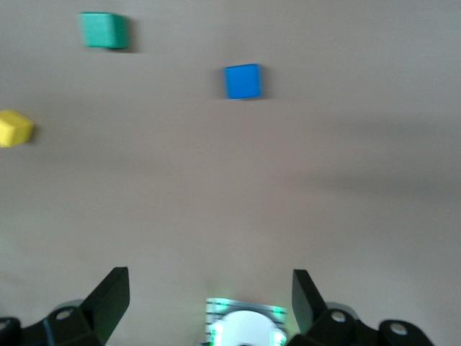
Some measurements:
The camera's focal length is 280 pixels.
Up-down offset from the TCP line to the blue block at (242, 78), per the wrist camera? Roughly is fine. Answer: 7 inches up.
How far do I need to slide sideways to line up with the blue block at (242, 78)? Roughly is fine. Answer: 1 inch right.
Please give the horizontal and the vertical move that line up the jaws with the green block at (104, 29). Roughly is fine. Answer: 7 inches left, 10 inches up.
